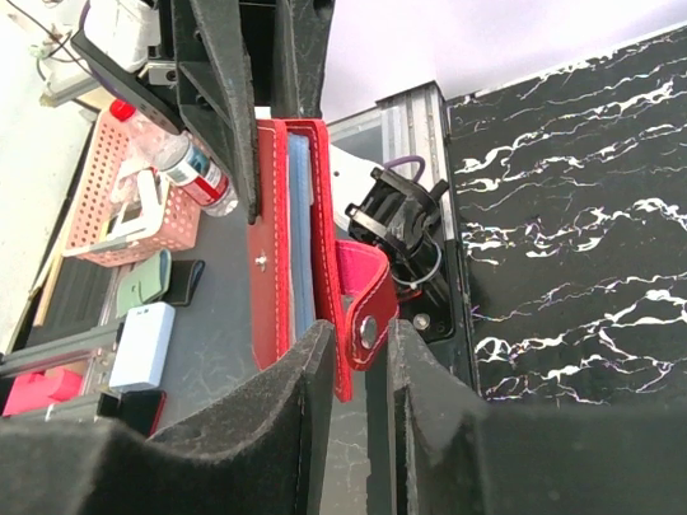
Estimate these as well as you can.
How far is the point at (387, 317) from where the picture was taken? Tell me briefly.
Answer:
8.3 inches or so.
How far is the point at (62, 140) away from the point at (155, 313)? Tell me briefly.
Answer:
Best guess: 82.8 inches.
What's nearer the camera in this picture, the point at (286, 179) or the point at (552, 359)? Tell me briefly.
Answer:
The point at (286, 179), it seems.
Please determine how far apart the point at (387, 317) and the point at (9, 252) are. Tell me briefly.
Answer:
Roughly 96.0 inches in a straight line.
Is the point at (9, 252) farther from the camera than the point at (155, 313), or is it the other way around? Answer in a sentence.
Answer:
The point at (9, 252) is further away.
